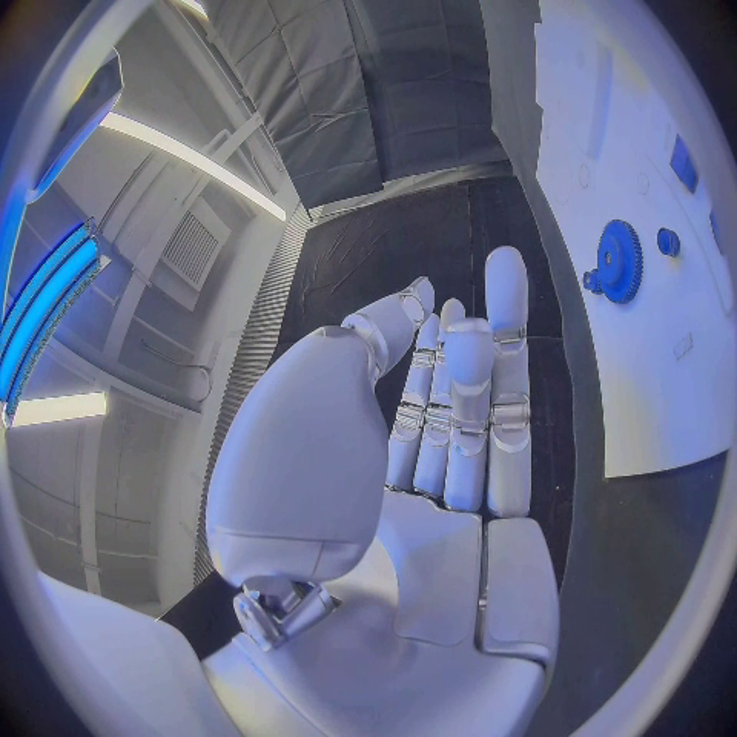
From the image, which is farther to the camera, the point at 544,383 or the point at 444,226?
the point at 444,226

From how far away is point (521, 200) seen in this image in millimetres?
721

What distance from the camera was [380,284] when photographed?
887 millimetres

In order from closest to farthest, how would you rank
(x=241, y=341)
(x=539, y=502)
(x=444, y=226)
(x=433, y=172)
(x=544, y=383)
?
(x=539, y=502), (x=544, y=383), (x=444, y=226), (x=433, y=172), (x=241, y=341)

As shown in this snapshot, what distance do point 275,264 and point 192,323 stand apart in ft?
2.89

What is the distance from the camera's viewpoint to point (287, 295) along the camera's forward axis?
3.781 ft

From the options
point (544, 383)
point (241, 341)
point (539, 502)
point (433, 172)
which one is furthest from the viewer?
point (241, 341)

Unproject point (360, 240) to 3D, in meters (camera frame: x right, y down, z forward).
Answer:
(-0.068, -0.557, 1.036)

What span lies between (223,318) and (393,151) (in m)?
1.56

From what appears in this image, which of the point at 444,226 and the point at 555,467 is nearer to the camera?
the point at 555,467

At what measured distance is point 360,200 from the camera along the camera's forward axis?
3.847 feet

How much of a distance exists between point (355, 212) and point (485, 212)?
0.75m

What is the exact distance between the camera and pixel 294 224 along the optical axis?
4.724ft

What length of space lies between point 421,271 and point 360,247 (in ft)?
1.23

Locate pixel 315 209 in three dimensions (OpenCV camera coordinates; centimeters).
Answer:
(-43.4, -97.7, 137.5)

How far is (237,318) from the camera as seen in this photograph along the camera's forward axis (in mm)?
1355

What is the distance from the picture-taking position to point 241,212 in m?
1.68

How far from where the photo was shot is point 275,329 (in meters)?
1.11

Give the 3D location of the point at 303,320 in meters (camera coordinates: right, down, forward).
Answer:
(-0.355, -0.207, 1.023)

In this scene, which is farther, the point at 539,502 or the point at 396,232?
the point at 396,232

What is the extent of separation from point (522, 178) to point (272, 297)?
1.34 m

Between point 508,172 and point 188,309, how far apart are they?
2.40 metres

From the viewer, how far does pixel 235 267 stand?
62.96 inches
